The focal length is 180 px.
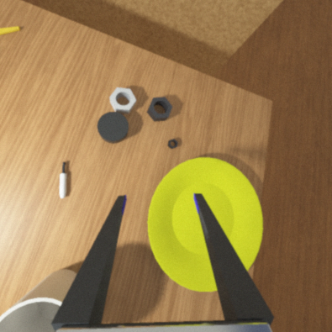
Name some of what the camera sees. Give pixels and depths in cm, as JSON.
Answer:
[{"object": "cup", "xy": [24, 331], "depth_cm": 22.8}, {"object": "cylinder", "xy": [113, 127], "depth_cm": 27.2}, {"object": "plate", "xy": [183, 223], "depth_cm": 31.4}, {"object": "plug", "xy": [63, 182], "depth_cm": 26.4}, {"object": "nut", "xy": [175, 142], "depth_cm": 31.5}]

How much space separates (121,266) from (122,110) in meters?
0.245

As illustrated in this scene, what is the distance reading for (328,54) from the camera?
1.384 metres

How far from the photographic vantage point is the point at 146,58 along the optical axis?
1.033 feet

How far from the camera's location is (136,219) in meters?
0.298

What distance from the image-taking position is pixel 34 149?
262mm

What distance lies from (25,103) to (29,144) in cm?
6.8

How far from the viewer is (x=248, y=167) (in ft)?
1.175

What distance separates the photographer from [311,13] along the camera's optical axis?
54.22 inches

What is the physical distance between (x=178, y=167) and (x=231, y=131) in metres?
0.145

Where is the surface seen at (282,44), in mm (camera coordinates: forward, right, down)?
(1266, 905, -949)

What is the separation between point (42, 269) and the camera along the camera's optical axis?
10.31 inches

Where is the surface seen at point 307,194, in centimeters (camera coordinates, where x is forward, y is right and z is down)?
(121.5, 91.7, 16.6)

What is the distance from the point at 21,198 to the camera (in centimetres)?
25.6
